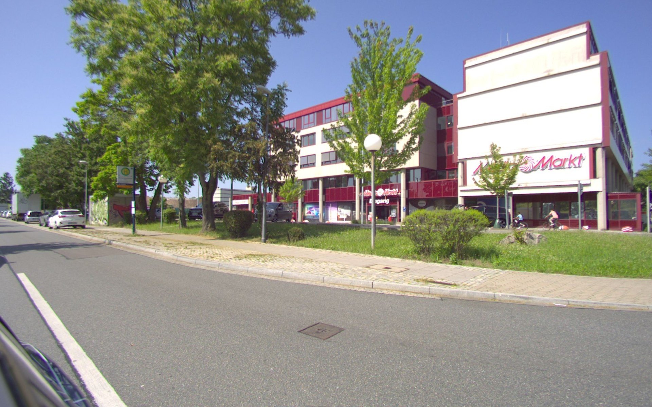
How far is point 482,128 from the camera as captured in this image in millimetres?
37115

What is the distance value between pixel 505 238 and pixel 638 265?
408 centimetres

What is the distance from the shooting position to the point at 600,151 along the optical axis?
30.1 metres

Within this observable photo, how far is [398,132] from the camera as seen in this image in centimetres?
1221

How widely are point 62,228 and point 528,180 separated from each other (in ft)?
134

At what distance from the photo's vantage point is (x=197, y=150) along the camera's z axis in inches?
616

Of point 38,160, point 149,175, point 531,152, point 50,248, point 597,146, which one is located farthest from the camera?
point 38,160

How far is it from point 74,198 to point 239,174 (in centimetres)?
3557

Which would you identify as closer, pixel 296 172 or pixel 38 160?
pixel 296 172

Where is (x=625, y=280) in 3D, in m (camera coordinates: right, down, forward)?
(5.82, 1.47, 6.49)

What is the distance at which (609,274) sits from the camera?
23.2 feet

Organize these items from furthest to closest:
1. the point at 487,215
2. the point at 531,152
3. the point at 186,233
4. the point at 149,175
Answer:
the point at 531,152 > the point at 149,175 > the point at 186,233 > the point at 487,215

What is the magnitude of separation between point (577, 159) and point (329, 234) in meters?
29.1

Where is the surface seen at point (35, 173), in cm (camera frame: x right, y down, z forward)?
(-3421, -343, 4061)

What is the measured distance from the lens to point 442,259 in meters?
8.83

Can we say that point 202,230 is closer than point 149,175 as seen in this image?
Yes

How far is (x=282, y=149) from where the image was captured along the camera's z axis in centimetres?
1382

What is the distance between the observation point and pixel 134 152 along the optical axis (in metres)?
24.5

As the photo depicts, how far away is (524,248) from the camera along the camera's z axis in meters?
8.94

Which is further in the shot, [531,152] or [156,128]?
[531,152]

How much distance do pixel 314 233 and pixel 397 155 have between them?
4868 mm

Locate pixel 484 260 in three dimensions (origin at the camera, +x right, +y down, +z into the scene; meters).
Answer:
(4.06, 1.41, 8.43)

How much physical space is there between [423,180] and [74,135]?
1667 inches
